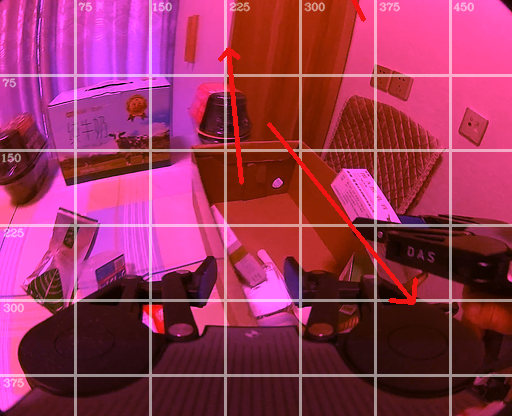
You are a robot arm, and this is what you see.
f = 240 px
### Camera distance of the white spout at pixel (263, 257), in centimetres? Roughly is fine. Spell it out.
thirty-eight centimetres

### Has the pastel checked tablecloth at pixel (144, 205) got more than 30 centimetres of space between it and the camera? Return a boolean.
true

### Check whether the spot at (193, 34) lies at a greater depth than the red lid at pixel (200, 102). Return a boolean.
true

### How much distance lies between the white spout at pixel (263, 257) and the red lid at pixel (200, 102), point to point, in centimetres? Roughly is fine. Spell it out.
thirty-eight centimetres

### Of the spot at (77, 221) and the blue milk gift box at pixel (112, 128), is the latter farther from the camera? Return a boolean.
true

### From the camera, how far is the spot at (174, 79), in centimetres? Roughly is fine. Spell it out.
one hundred eighteen centimetres

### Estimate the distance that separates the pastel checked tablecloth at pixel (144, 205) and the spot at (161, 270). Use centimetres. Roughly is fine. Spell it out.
sixteen centimetres

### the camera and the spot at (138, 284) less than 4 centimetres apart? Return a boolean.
false

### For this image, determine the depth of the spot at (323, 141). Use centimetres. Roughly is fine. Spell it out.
one hundred one centimetres

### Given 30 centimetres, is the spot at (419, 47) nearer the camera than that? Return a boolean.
false

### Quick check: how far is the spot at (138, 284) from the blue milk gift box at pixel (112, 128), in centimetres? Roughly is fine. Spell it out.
forty-six centimetres

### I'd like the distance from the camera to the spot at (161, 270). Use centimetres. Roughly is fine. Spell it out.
thirty-four centimetres

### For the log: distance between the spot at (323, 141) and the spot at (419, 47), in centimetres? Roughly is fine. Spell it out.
sixty centimetres

